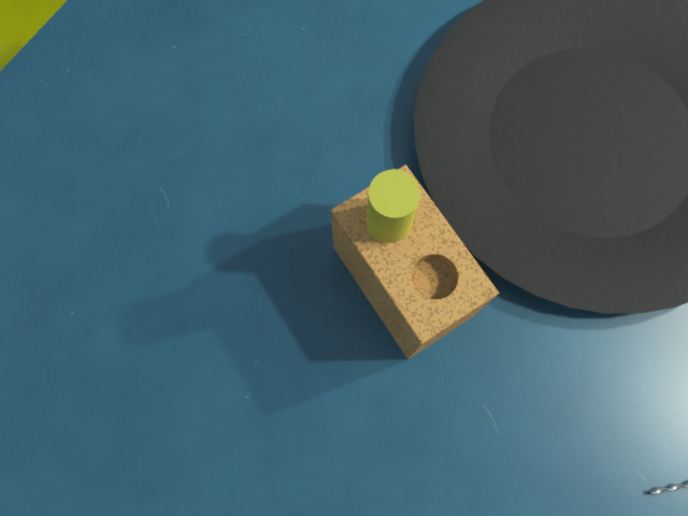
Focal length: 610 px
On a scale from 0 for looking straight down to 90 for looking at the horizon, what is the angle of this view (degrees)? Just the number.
16
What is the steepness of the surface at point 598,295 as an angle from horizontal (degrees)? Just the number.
13
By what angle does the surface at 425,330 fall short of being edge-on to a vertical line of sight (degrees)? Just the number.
90
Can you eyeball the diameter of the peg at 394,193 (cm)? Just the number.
2
